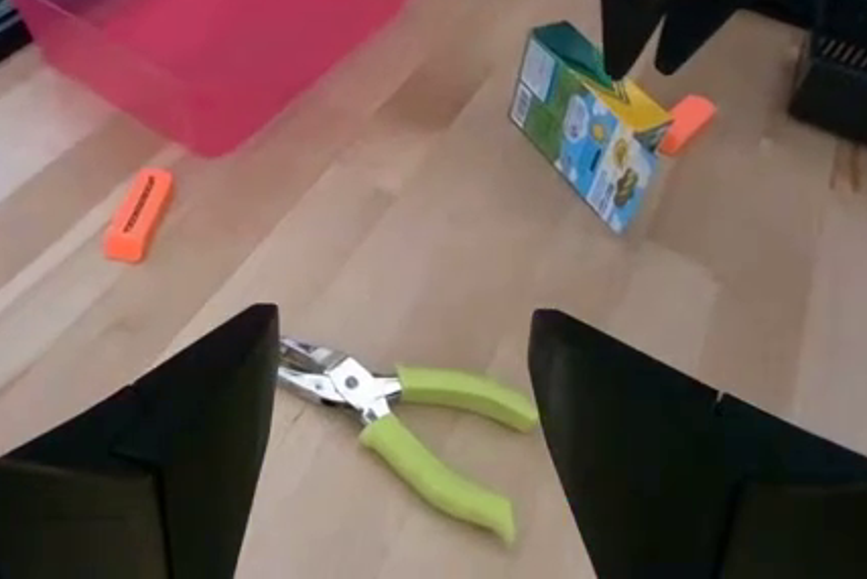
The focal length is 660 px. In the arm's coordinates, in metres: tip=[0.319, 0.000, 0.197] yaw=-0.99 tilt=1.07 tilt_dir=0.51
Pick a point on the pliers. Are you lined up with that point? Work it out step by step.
Pliers: pixel (319, 372)
Spot straight below the gripper: below the image
Error right in the image ≈ 0.001 m
Error up in the image ≈ 0.094 m
Image right, in the arm's axes = (cos(yaw), sin(yaw)) = (cos(-0.99), sin(-0.99)) = (0.549, -0.836)
Image up, in the arm's axes = (-sin(yaw), cos(yaw)) = (0.836, 0.549)
Move = error right × image right + error up × image up = 0.001 × (0.549, -0.836) + 0.094 × (0.836, 0.549) = (0.079, 0.051) m
Target = tip + move = (0.319, 0.000) + (0.079, 0.051) = (0.398, 0.051) m
Length of the move = √(0.079² + 0.051²) = 0.094 m
Lined up (within 0.02 m)? 0.094 ≥ 0.02, so no
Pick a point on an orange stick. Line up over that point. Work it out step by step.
Orange stick: pixel (128, 232)
Spot straight below the gripper: below the image
Error right in the image ≈ -0.105 m
Error up in the image ≈ 0.174 m
Image right, in the arm's axes = (cos(yaw), sin(yaw)) = (cos(-0.99), sin(-0.99)) = (0.549, -0.836)
Image up, in the arm's axes = (-sin(yaw), cos(yaw)) = (0.836, 0.549)
Move = error right × image right + error up × image up = -0.105 × (0.549, -0.836) + 0.174 × (0.836, 0.549) = (0.088, 0.183) m
Target = tip + move = (0.319, 0.000) + (0.088, 0.183) = (0.407, 0.183) m
Length of the move = √(0.088² + 0.183²) = 0.203 m
Lined up already (within 0.02 m)? 0.203 ≥ 0.02, so no
